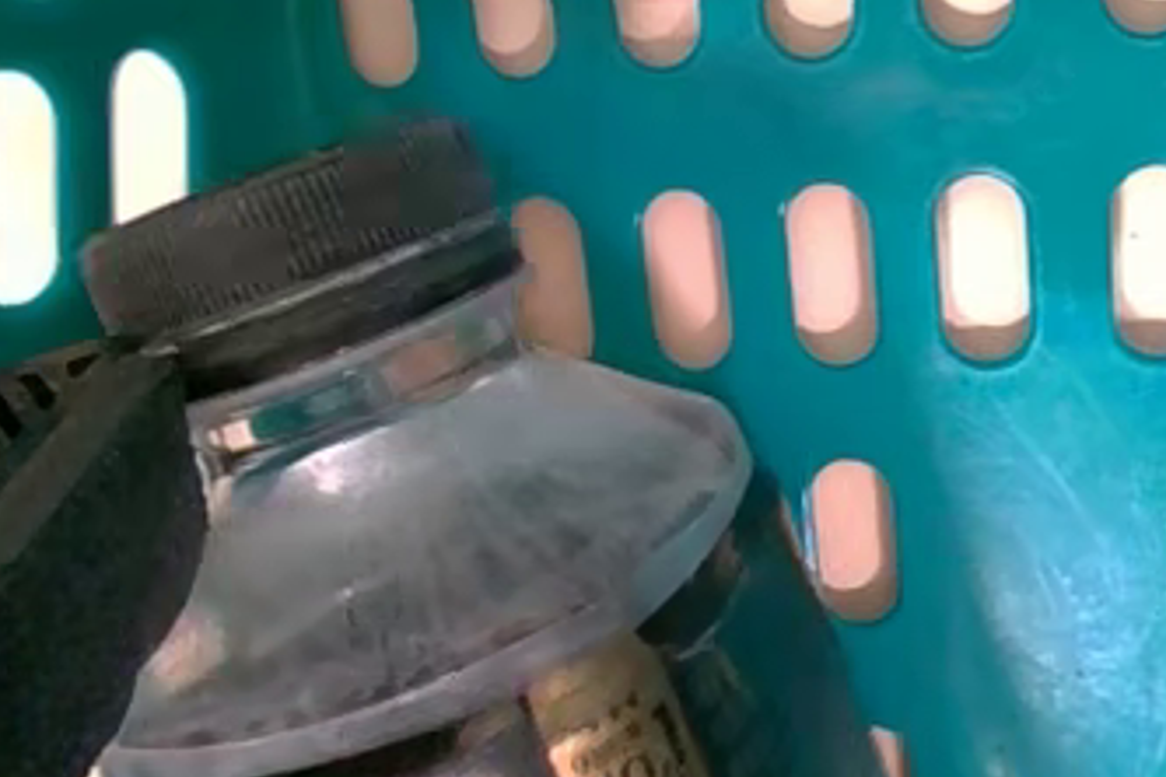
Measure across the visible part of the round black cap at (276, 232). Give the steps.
Actual span ≈ 3.9 cm
Endpoints: (84, 278), (490, 181)
Apparent span = √((490 - 84)² + (278 - 181)²) = 417 px
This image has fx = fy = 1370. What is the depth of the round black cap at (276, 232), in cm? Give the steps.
Distance = focal length × actual span / apparent span = 1370 × 3.9 / 417 = 12.8 cm
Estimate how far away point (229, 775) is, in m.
0.117
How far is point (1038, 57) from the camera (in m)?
0.155
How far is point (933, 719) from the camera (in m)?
0.177
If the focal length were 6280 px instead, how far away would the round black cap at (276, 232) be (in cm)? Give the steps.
Distance = focal length × actual span / apparent span = 6280 × 3.9 / 417 = 58.7 cm
